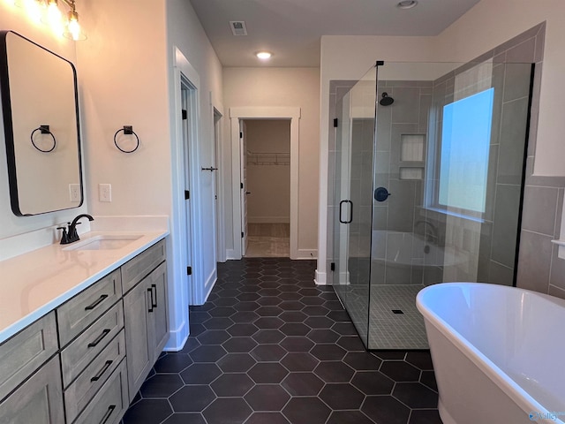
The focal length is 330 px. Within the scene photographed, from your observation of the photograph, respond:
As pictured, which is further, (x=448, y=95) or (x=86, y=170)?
(x=448, y=95)

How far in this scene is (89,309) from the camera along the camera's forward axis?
1.38 metres

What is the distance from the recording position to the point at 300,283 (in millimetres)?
3908

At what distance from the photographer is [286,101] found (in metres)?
4.64

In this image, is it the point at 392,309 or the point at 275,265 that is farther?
the point at 275,265

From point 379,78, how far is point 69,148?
8.47 ft

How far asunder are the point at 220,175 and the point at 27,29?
285cm

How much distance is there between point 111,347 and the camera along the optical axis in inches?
61.6

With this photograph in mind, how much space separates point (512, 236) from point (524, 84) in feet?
3.49

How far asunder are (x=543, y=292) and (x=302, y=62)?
143 inches

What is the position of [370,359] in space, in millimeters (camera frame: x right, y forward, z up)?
(630, 2385, -1055)

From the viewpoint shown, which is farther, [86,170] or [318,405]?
[86,170]

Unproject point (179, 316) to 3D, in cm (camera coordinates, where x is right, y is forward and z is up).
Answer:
(-78, 252, -79)

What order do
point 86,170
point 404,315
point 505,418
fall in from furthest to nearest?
point 404,315 → point 86,170 → point 505,418

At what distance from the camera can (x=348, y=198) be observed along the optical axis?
139 inches

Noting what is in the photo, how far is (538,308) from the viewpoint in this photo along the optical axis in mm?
1822

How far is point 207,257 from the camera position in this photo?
3.65 metres

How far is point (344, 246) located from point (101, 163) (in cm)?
244

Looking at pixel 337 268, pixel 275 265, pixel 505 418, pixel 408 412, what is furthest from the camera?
pixel 275 265

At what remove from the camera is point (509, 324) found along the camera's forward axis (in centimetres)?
193

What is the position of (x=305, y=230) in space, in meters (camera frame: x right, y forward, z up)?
(0.34, 4.86, -0.28)

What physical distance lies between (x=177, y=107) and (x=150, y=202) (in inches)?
28.7

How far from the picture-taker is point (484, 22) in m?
2.74
